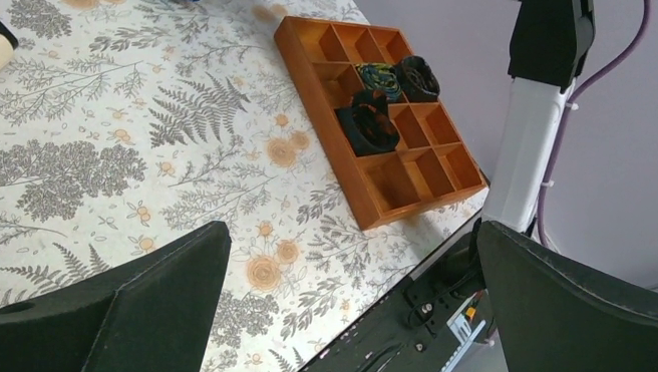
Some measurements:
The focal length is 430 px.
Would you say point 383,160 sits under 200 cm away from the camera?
Yep.
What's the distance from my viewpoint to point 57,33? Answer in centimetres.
51.2 cm.
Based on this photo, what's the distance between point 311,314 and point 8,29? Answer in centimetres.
45.7 cm.
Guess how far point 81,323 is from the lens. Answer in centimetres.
7.3 cm.
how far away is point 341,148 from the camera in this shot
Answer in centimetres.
60.7 cm.
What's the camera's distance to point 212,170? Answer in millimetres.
530 mm.
